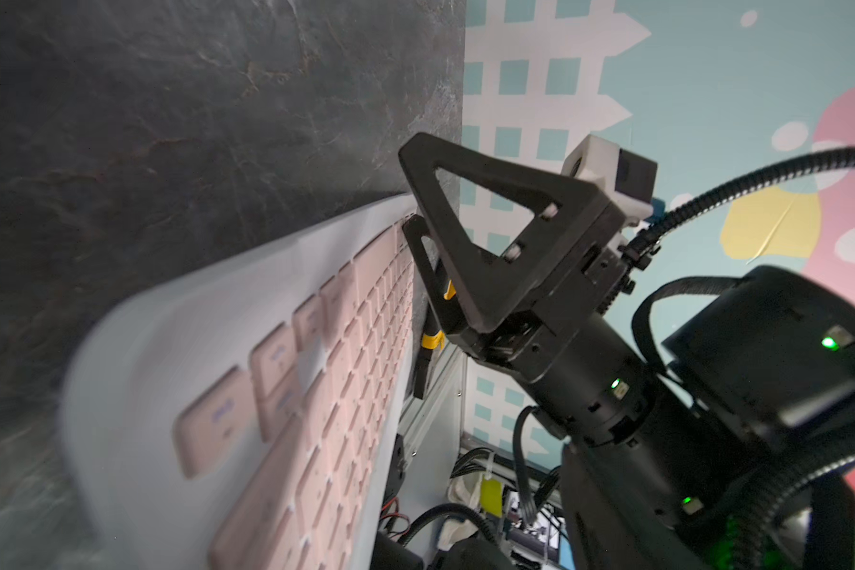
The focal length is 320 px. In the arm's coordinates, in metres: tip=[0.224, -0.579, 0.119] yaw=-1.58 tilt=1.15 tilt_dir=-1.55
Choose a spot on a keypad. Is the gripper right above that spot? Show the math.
Keypad: pixel (347, 377)
Where the gripper would land: (432, 458)
Offset right in the image: about 0.017 m (as if seen from straight overhead; perspective puts the point's pixel left of the landing spot)
Offset up in the image: about -0.001 m
Image right, in the arm's axes = (cos(yaw), sin(yaw)) = (cos(-1.58), sin(-1.58)) = (-0.009, -1.000)
Image up, in the arm's axes = (-sin(yaw), cos(yaw)) = (1.000, -0.009)
Move = offset right * image right + offset up * image up = 0.017 * (-0.009, -1.000) + (-0.001) * (1.000, -0.009) = (-0.001, -0.017) m
Goal = tip + move = (0.224, -0.579) + (-0.001, -0.017) = (0.223, -0.596) m
Distance to move = sqrt((-0.001)^2 + (-0.017)^2) = 0.017 m
Lined up (within 0.02 m)? 0.017 < 0.02, so yes
